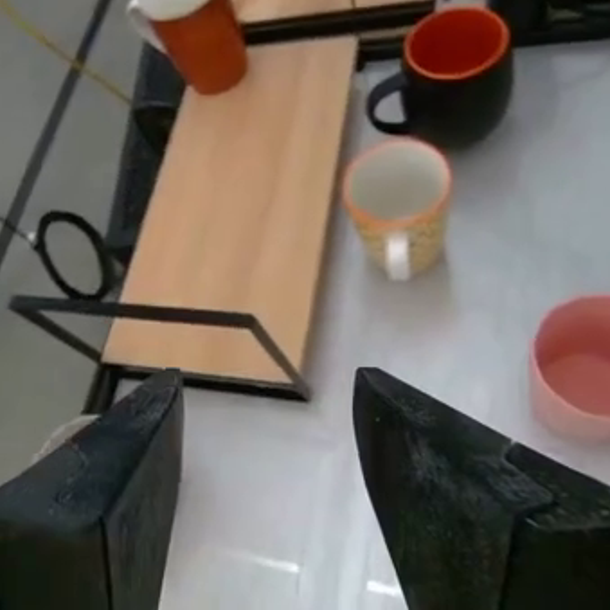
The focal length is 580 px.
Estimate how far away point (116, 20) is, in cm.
233.2
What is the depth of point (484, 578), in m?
0.067
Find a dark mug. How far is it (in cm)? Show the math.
Position in the image: (452, 80)
Endpoints: (403, 61), (509, 90)
Size in pixels = sqrt((509 - 403)^2 + (90 - 61)^2) = 110 px
Real size ≈ 9.9 cm
Distance from the camera = focal length * real size / size in pixels = 580 * 9.9 / 110 = 52.2 cm
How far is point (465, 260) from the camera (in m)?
0.534
